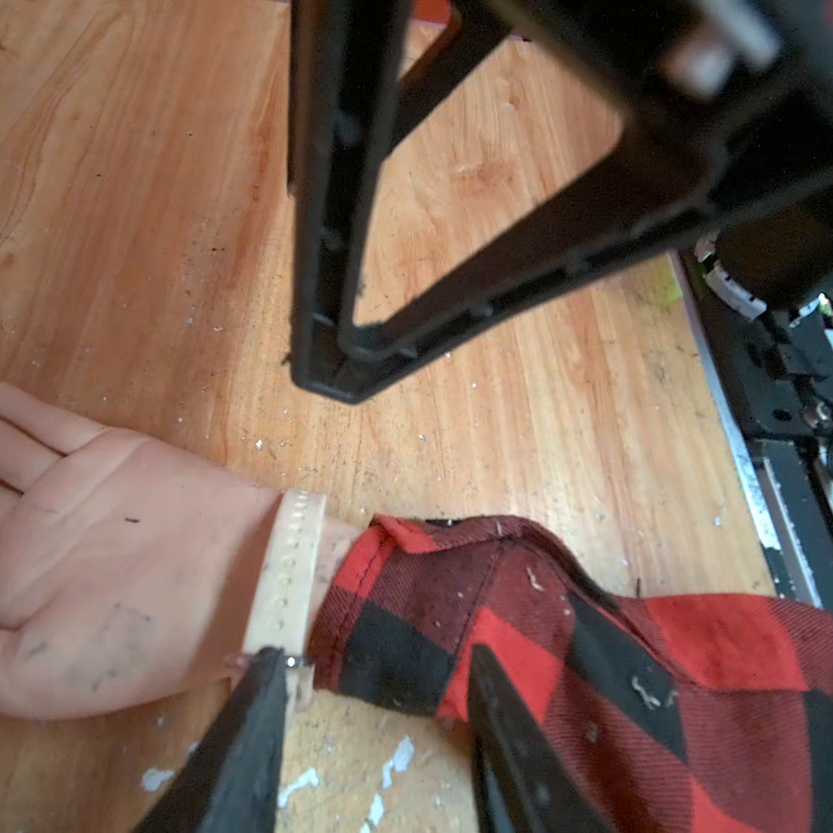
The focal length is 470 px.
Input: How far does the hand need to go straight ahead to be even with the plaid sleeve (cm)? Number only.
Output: 1.8
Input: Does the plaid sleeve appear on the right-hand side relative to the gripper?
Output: yes
